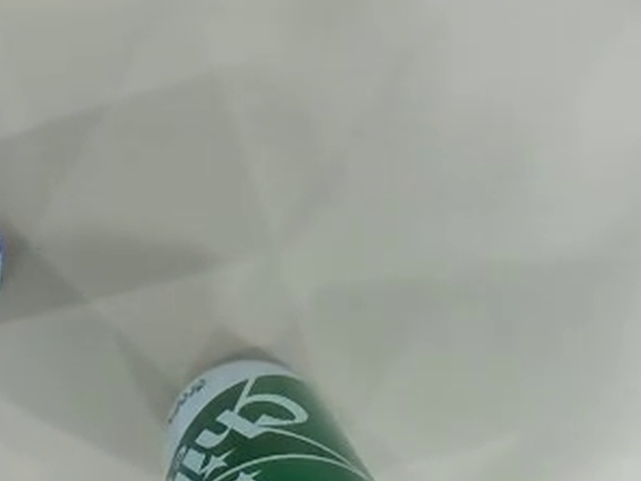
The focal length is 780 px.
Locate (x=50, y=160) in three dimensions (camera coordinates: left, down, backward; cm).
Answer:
(7.6, -2.4, -21.4)

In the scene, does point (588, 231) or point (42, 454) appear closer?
point (42, 454)

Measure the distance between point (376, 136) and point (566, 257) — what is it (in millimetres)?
74

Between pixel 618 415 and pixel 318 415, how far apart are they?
134 mm

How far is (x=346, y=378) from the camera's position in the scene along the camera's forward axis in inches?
9.46

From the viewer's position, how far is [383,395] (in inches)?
9.58

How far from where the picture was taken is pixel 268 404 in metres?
0.181

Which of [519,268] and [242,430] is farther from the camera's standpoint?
[519,268]

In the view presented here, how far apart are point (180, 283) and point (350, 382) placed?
6.1 cm

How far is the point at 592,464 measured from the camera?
26.3 centimetres

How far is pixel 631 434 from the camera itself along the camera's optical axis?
0.264 m

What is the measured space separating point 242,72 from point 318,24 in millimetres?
26

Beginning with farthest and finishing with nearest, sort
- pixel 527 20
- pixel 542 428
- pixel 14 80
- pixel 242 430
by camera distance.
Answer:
pixel 542 428, pixel 527 20, pixel 14 80, pixel 242 430

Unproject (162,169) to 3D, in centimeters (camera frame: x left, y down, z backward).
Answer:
(4.4, -2.1, -22.0)

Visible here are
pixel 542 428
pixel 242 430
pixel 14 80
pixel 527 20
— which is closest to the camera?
pixel 242 430

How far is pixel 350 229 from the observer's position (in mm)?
233

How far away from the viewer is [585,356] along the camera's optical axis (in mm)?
255

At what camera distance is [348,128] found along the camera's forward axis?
22.8 centimetres

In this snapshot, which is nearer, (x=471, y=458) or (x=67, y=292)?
(x=67, y=292)

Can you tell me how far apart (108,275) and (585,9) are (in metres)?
0.171

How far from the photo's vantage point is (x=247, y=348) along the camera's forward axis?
0.765 feet

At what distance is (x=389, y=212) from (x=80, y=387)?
10.7 cm

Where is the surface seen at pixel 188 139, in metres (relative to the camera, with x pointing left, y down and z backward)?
(0.037, -0.029, -0.220)
